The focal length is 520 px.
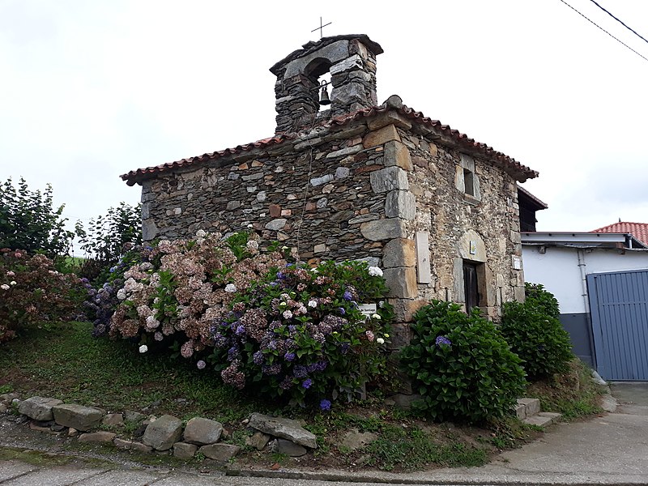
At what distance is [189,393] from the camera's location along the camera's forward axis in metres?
5.17

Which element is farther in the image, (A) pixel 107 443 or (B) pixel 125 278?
(B) pixel 125 278

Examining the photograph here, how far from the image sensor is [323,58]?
812cm

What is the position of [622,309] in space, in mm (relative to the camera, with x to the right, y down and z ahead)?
(5563, 1245, 9656)

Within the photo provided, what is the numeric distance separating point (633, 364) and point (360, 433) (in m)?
7.19

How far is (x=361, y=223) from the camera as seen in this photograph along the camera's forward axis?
6.20 metres

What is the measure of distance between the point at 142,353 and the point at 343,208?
2.95m

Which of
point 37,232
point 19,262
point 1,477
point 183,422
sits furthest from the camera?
point 37,232

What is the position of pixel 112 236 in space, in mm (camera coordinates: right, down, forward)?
(-4168, -135, 10195)

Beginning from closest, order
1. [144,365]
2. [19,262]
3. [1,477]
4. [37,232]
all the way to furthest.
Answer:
[1,477], [144,365], [19,262], [37,232]

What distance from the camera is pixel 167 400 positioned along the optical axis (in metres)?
5.08

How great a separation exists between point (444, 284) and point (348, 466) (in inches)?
119

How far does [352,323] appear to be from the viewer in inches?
194

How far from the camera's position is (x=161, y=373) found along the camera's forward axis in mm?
5668

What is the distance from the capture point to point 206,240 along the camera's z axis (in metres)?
6.51

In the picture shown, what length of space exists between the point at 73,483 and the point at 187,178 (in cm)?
506

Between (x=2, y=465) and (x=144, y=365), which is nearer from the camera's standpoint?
(x=2, y=465)

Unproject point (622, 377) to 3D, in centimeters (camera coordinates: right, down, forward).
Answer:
(551, 247, 956)

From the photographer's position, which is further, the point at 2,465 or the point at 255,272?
the point at 255,272

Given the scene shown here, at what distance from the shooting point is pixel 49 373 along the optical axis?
5734 millimetres

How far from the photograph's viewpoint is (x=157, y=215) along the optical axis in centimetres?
829

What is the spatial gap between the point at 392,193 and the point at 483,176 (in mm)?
2622

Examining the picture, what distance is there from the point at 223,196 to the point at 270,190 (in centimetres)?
85
